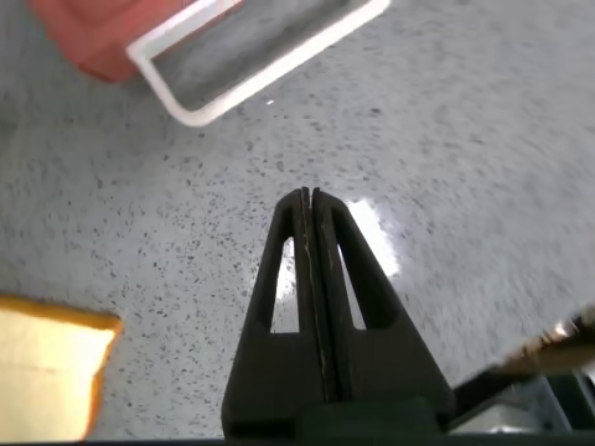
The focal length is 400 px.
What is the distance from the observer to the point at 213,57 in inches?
10.30

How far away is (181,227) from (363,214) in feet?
0.44

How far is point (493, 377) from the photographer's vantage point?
1.469 ft

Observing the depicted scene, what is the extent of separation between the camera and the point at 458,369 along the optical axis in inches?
13.66

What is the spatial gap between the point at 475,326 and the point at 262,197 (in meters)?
0.21

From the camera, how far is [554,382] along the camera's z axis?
16.56 inches

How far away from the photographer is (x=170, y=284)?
0.944 ft

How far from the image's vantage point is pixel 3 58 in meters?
0.24

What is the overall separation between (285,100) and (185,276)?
0.14 meters

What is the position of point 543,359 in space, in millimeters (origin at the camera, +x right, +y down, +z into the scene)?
(262, 146, 438)

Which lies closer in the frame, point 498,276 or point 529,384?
point 498,276

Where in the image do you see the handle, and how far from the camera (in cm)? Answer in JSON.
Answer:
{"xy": [247, 56], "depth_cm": 26.5}

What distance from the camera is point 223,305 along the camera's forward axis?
0.30 meters

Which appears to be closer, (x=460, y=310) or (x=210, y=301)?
(x=210, y=301)

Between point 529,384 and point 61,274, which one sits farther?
point 529,384

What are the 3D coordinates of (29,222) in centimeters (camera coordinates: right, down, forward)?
(-18.3, 0.0, 26.1)

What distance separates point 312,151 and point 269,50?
74mm

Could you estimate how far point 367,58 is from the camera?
0.918 ft
